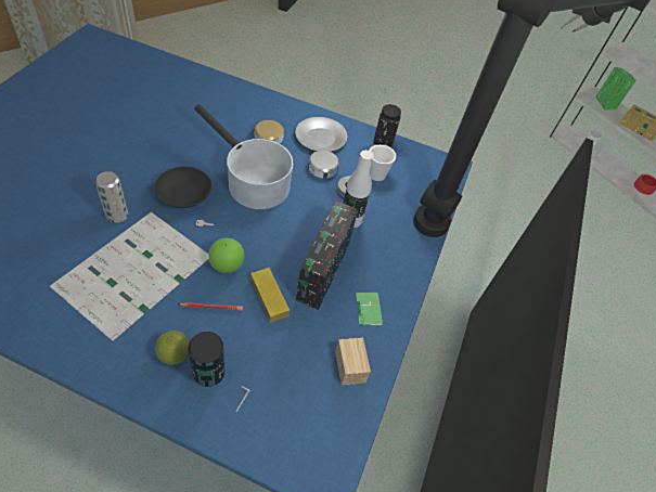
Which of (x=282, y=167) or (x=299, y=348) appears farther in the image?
(x=282, y=167)

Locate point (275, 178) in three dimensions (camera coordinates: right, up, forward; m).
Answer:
(-0.145, 0.187, 1.451)

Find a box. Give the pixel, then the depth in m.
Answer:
(325, 255), 1.145 m

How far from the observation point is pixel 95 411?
1.716 meters

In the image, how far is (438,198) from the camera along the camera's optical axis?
1310 mm

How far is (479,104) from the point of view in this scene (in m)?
1.083

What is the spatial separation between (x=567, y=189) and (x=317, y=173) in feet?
2.178

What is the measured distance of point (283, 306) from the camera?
1181mm

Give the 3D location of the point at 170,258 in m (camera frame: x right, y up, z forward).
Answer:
(-0.377, -0.030, 1.252)

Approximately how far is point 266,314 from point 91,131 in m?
0.774

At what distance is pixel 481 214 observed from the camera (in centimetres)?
248.2

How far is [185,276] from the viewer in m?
1.226

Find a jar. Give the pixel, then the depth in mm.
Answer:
(387, 126), 1507 mm

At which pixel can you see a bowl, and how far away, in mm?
[182,186], 1389 mm

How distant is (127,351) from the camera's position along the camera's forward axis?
1.098 meters

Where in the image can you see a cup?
[381,156]

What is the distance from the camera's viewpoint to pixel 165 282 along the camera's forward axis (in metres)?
1.211

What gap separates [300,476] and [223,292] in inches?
17.25

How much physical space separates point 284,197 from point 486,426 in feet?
2.470
